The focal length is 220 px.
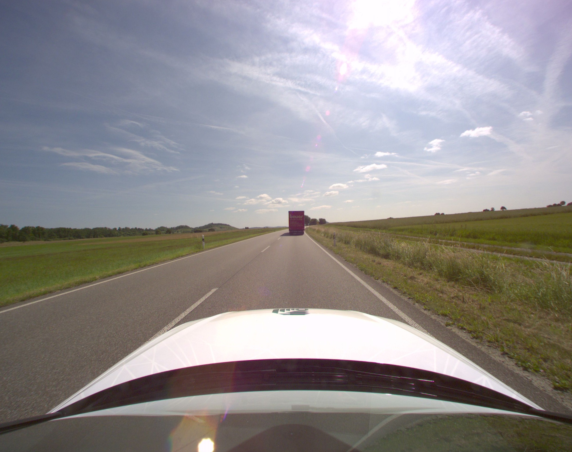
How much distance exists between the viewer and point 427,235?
63.8 feet

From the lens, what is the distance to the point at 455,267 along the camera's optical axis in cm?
584

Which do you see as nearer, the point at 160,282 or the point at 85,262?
the point at 160,282

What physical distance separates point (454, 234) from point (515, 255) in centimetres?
940

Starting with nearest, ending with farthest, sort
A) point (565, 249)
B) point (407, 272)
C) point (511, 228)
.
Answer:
point (407, 272), point (565, 249), point (511, 228)

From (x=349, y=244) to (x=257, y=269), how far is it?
10634 millimetres

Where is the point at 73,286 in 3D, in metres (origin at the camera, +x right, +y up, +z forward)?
(-6.03, -1.70, 6.30)

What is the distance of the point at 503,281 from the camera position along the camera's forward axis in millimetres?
4837

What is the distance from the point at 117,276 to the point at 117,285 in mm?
1663

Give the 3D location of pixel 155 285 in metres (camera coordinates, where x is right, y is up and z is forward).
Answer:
(-3.48, -1.57, 5.92)

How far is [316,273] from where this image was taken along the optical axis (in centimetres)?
702

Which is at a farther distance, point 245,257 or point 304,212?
point 304,212

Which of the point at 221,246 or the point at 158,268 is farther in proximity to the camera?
the point at 221,246

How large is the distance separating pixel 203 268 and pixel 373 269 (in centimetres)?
622

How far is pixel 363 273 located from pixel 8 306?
8.59m

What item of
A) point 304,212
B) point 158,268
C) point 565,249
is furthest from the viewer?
point 304,212

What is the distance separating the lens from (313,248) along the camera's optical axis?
14.6 metres

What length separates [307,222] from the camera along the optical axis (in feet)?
114

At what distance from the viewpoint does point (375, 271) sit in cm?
693

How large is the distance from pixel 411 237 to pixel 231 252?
15015mm

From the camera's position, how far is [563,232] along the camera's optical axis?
10610mm

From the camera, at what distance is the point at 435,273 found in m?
6.35

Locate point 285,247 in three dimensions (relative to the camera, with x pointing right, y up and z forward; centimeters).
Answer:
(-4, -150, 1550)
